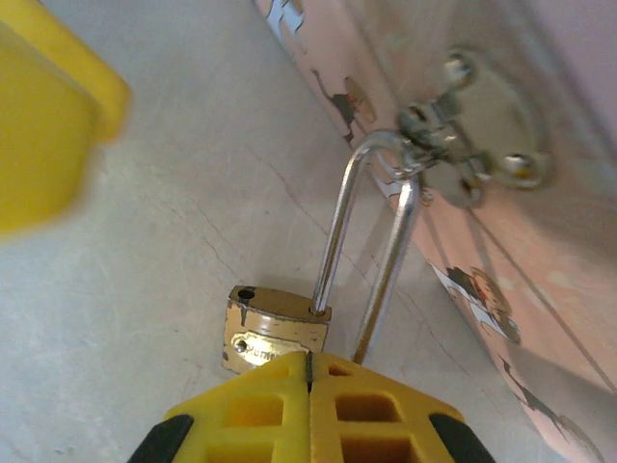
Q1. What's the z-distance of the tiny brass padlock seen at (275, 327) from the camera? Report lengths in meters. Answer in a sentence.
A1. I'd say 0.106 meters.

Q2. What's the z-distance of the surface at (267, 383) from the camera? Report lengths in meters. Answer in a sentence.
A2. I'd say 0.075 meters.

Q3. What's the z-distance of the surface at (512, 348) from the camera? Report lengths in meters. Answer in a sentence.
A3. I'd say 0.105 meters.

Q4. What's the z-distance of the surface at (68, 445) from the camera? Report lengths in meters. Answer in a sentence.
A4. I'd say 0.120 meters.

